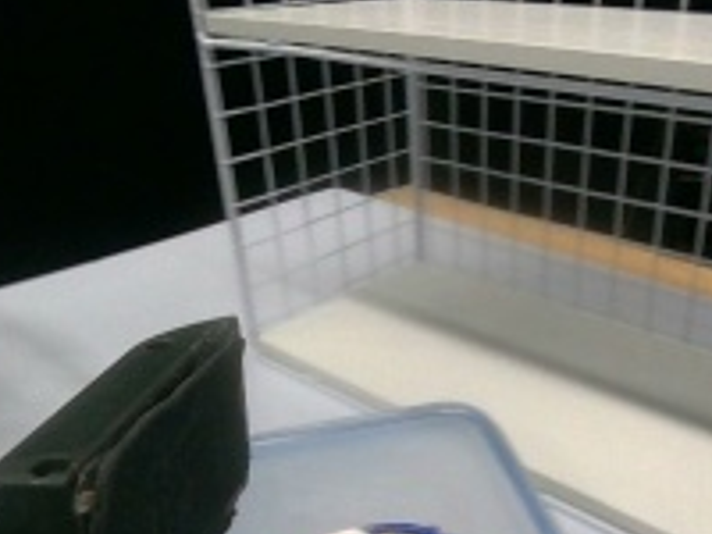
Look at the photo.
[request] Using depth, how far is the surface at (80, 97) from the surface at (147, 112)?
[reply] 2.4 inches
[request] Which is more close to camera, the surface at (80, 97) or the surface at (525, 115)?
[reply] the surface at (525, 115)
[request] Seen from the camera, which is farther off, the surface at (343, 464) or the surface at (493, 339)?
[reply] the surface at (493, 339)
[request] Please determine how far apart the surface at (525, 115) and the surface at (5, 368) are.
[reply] 15.9 inches
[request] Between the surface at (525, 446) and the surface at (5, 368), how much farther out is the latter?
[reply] 5.7 inches
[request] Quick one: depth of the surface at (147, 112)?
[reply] 29.4 inches
